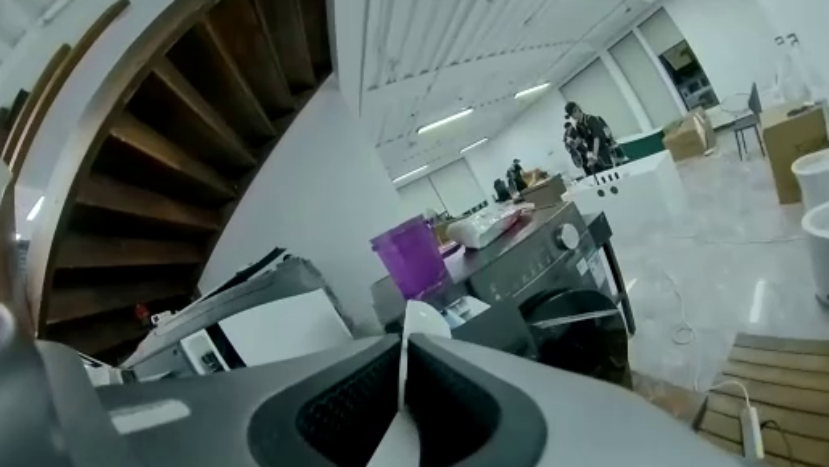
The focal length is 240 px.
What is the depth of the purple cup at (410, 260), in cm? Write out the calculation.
Actual span ≈ 14.2 cm
Edge pixels: (388, 273), (437, 245)
Apparent span = sqrt((437 - 388)^2 + (273 - 245)^2) = 56 px
Distance = focal length * actual span / apparent span = 240 * 14.2 / 56 = 60.9 cm
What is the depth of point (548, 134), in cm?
479.1
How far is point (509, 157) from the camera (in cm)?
511.3
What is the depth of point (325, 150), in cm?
188.8
